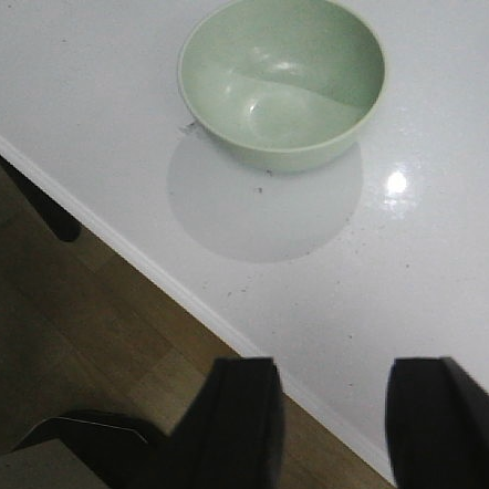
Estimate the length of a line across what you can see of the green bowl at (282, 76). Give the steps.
True size ≈ 12.6 cm
Opposite edges: (180, 85), (382, 85)
Size in pixels = 382 - 180 = 202 px
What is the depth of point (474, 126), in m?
0.407
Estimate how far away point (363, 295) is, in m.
0.348
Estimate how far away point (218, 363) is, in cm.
10.8
